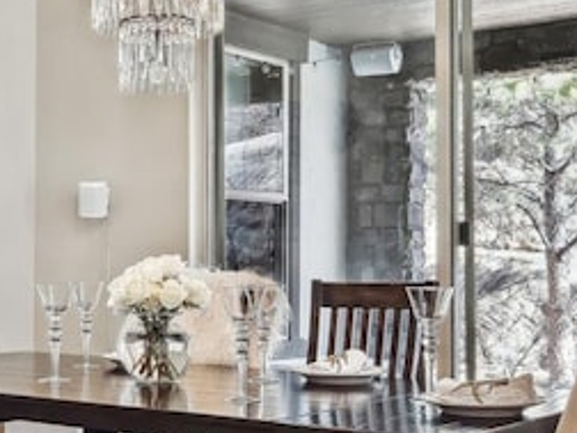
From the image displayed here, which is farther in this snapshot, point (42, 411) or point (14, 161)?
point (14, 161)

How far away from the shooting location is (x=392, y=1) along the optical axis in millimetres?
4443

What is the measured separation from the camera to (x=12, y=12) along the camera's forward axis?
17.1ft

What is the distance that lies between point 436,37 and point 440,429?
7.98ft

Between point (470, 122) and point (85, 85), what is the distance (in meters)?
1.88

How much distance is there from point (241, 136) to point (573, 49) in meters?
1.45

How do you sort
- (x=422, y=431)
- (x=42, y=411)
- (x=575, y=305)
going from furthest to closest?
1. (x=575, y=305)
2. (x=42, y=411)
3. (x=422, y=431)

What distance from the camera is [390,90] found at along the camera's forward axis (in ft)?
14.4

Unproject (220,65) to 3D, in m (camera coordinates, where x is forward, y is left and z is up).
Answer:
(4.92, 0.30, 0.65)

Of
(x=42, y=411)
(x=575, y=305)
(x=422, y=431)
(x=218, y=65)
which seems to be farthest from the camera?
(x=218, y=65)

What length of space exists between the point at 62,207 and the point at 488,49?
2.12 metres

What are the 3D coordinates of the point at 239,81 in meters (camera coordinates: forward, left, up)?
(4.87, 0.22, 0.58)

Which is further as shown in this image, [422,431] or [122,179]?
[122,179]

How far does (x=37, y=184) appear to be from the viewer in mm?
5290

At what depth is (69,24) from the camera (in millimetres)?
5213

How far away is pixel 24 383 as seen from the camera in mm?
2695

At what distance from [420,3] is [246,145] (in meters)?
0.95

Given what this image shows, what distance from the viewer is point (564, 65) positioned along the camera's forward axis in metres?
4.02

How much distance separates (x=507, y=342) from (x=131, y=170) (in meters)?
1.87

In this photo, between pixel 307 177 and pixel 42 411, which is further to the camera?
pixel 307 177

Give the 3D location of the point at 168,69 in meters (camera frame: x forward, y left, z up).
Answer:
(3.26, 0.35, 0.42)

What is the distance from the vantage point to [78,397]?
2434 mm

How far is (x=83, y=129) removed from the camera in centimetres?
517
